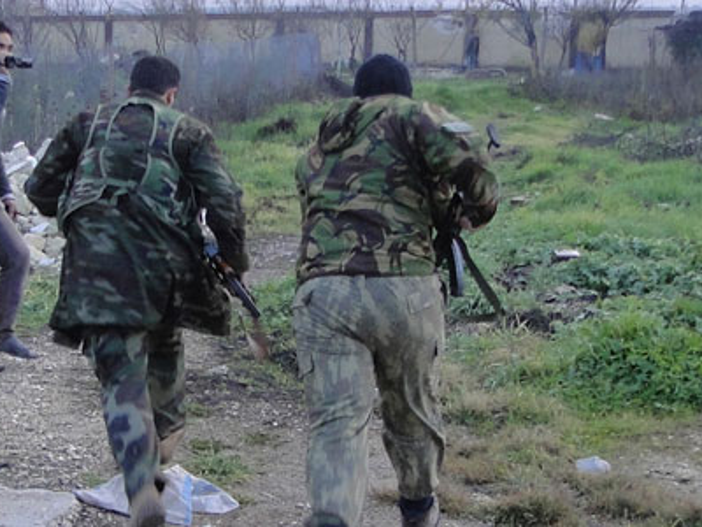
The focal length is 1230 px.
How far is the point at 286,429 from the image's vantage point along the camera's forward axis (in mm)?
6153

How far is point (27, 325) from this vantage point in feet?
26.0

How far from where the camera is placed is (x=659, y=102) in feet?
80.5

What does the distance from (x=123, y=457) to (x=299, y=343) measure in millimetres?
743

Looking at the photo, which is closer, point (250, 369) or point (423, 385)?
point (423, 385)

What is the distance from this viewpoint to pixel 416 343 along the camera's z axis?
3.99 meters

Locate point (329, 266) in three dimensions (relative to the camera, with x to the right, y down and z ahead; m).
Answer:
(-0.07, 0.01, 3.96)

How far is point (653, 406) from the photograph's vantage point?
6.29 metres

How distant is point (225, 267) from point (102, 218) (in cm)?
46

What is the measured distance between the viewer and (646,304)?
311 inches

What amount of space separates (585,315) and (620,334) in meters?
1.02

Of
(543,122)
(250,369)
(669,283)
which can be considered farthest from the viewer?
(543,122)

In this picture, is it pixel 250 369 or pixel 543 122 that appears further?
pixel 543 122

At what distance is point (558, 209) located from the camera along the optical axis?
43.0 ft

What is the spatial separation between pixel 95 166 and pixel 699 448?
3.17 m

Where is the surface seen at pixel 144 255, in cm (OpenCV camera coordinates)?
(-70, -3, 422)

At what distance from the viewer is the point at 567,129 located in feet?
76.9

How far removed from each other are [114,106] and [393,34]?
3265 cm

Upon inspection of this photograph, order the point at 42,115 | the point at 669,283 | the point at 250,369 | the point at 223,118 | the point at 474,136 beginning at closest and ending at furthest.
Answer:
the point at 474,136 → the point at 250,369 → the point at 669,283 → the point at 42,115 → the point at 223,118

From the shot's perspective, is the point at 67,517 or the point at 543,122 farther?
the point at 543,122

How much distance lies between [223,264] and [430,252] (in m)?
0.76

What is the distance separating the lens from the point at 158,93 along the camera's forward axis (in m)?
4.41

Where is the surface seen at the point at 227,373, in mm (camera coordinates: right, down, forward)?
(-701, 622, 7034)
